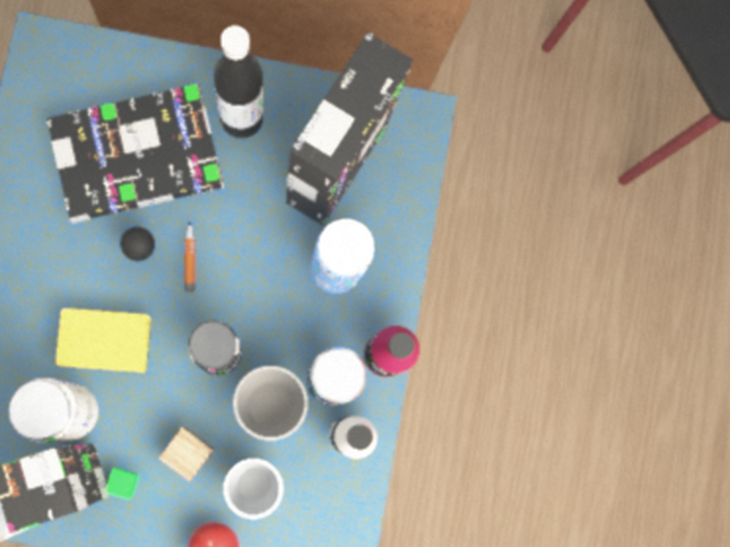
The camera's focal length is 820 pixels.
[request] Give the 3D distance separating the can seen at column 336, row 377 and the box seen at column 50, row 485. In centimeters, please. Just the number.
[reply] 34.3
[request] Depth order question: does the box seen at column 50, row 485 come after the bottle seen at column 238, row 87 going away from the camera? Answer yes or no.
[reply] No.
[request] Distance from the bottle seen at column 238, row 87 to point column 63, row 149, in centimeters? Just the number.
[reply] 27.7
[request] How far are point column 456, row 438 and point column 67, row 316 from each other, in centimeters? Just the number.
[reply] 111.6
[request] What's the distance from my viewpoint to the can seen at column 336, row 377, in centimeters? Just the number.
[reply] 96.2
